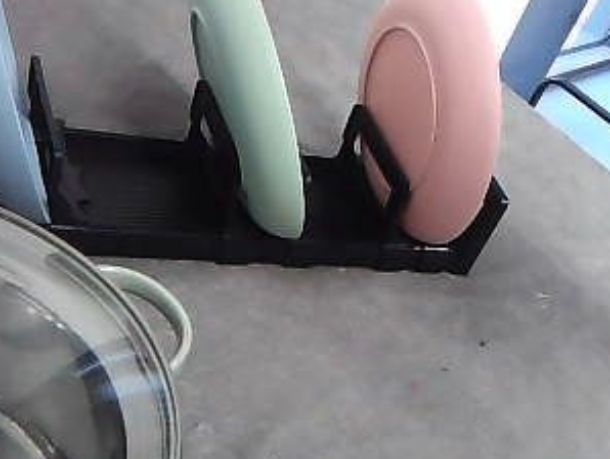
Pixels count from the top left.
Q1. Point to the pink plate, then give the depth in cm. It may not be in the frame, in which case answer "missing".
A1. column 424, row 128, 66.8 centimeters

